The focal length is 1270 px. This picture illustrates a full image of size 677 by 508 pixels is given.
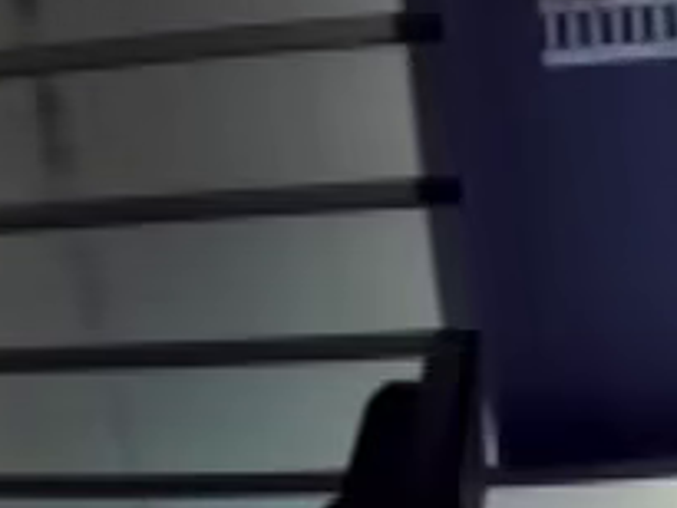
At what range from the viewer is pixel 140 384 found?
41.8 cm

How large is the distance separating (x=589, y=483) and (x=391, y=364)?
0.08 meters

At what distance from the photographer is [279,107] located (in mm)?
374

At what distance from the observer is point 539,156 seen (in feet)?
1.19

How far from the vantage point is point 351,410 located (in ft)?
1.35

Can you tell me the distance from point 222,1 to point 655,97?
12.8cm

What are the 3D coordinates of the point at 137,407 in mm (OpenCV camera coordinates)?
(-68, 51, 421)

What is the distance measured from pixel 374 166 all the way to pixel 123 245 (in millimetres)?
85

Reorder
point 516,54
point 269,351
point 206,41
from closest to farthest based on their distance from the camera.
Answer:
point 516,54 → point 206,41 → point 269,351

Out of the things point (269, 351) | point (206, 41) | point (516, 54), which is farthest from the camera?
point (269, 351)

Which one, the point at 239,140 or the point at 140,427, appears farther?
the point at 140,427

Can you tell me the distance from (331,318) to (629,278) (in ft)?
0.30

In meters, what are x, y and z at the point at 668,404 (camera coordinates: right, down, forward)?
(0.102, 0.047, 0.385)

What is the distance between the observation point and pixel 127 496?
0.44 meters

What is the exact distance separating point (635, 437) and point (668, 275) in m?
0.05

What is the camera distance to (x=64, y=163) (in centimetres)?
39.1

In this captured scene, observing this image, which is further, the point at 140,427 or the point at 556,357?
the point at 140,427

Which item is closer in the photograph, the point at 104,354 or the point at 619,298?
the point at 619,298

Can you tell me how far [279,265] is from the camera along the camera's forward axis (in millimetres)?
394

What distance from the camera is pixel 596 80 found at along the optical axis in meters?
0.35

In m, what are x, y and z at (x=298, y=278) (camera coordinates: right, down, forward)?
(-0.012, 0.008, 0.395)

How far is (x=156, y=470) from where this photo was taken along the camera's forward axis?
429 mm

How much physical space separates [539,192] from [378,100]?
54 mm
